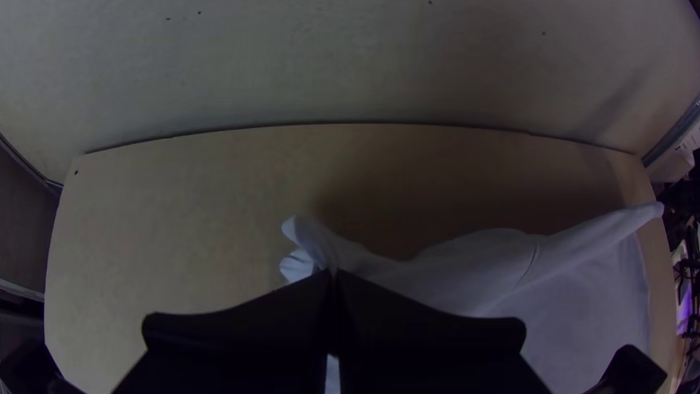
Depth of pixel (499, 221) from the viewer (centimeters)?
27.0cm.
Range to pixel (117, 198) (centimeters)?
22.5cm.
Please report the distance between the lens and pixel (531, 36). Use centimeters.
21.0cm.
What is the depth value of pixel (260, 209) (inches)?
9.4in.
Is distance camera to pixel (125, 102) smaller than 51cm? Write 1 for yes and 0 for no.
1
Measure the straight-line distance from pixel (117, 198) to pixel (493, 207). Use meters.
0.421m.
